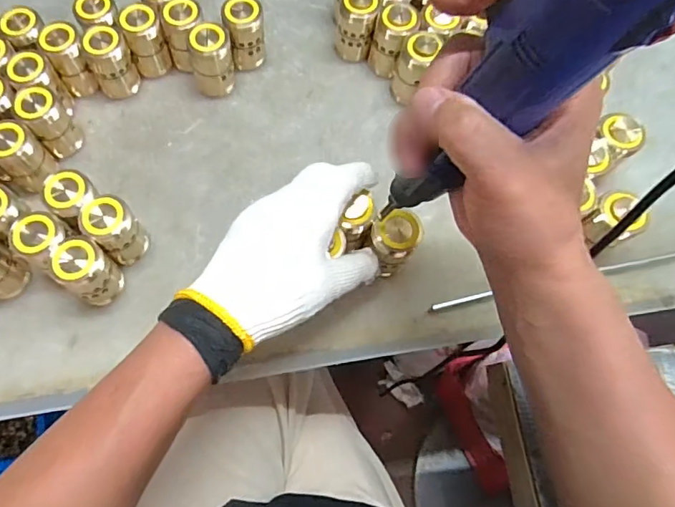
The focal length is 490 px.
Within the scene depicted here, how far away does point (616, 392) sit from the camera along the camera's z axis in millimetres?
283

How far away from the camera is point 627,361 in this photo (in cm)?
28.4

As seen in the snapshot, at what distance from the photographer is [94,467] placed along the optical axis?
0.257m

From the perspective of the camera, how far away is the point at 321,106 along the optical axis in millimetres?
482

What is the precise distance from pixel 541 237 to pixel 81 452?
0.870ft

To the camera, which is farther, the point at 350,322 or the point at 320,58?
the point at 320,58

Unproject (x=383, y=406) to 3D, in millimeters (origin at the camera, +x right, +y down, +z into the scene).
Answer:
(97, 342, 1130)

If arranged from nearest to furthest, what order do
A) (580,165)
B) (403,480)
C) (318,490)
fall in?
(580,165)
(318,490)
(403,480)

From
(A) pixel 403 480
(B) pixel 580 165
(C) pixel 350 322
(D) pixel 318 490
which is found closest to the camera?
(B) pixel 580 165

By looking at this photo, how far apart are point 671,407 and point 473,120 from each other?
0.209 metres

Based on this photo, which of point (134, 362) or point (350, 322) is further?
point (350, 322)

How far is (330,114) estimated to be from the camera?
48.1 cm

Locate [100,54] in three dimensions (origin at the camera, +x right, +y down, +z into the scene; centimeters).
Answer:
(-21.3, -17.9, 41.3)

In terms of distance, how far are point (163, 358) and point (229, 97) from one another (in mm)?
291

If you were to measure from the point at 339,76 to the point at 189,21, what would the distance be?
15.8cm

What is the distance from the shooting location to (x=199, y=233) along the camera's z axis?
0.427m

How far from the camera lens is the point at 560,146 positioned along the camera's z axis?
0.233 metres

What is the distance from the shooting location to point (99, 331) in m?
0.389

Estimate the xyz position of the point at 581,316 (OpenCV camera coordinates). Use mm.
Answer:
(124, 32, 270)

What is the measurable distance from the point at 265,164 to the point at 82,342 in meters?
0.223

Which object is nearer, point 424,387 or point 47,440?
point 47,440

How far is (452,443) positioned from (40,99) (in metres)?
1.043

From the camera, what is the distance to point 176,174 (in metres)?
0.440
